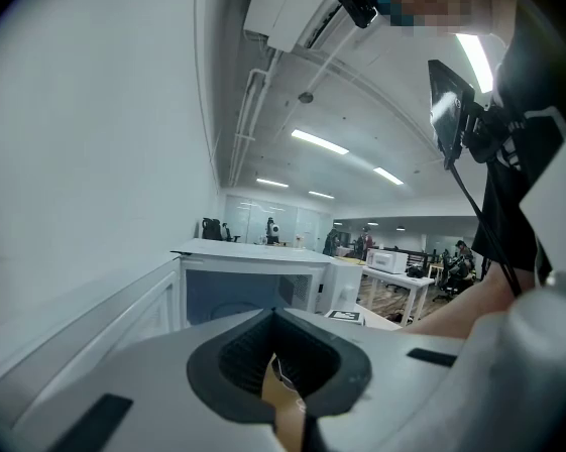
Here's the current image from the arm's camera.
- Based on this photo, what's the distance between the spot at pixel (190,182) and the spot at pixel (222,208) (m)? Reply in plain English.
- In the real scene, the spot at pixel (190,182) and the spot at pixel (222,208) are separated by 3.913 m, point to point.
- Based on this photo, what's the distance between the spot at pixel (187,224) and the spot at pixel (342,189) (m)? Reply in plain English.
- In the real scene, the spot at pixel (187,224) and the spot at pixel (342,189) are separated by 5.923 m, point to point.
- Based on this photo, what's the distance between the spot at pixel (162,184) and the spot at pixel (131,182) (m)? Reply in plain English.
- In the real scene, the spot at pixel (162,184) and the spot at pixel (131,182) are separated by 0.343 m, point to point.
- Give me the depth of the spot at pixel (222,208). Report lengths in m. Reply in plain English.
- Seen from the camera, the spot at pixel (222,208) lies at a depth of 5.085 m.
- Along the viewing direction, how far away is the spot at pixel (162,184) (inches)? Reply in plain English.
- The camera is separated from the spot at pixel (162,184) by 29.8 in.
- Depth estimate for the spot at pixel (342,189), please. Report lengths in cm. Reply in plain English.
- The camera is separated from the spot at pixel (342,189) by 603.1 cm.
